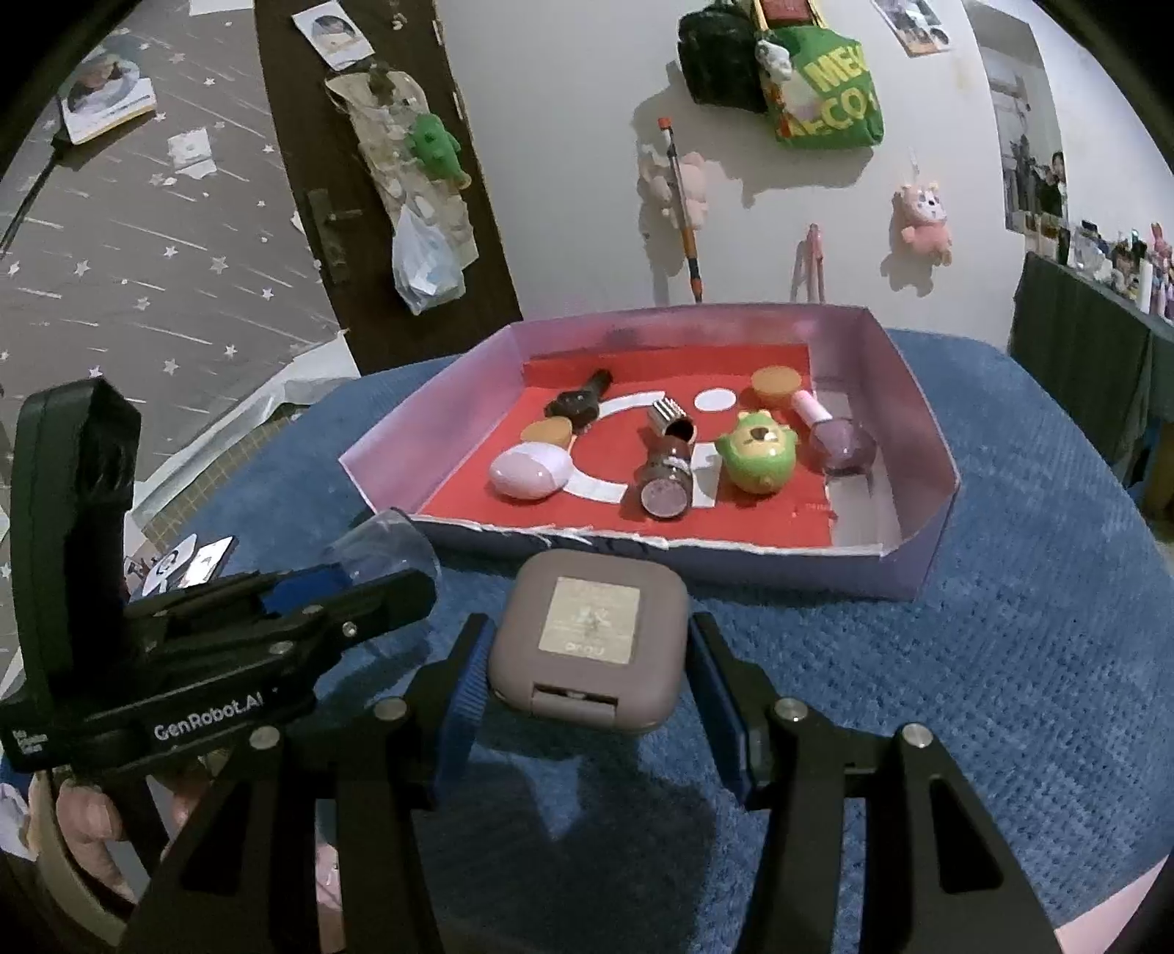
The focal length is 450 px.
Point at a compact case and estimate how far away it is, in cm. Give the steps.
Location: (588, 637)
Endpoints: (500, 626), (683, 653)
Size in the image = sqrt((683 - 500)^2 + (653 - 626)^2) = 185 px
Physical size ≈ 4.6 cm
Distance from the camera = focal length * physical size / size in the image = 450 * 4.6 / 185 = 11.2 cm
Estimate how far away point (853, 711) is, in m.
0.138
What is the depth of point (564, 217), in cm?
128.6
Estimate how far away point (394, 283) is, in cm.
99.6
